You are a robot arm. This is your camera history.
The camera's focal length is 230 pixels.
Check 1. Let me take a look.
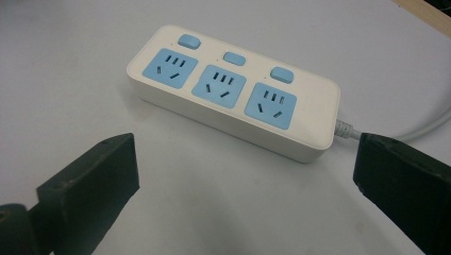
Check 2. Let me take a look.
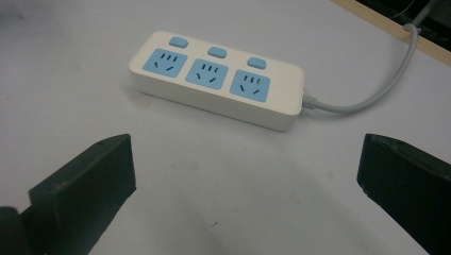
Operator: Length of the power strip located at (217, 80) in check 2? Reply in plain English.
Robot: Around 16.3cm long.
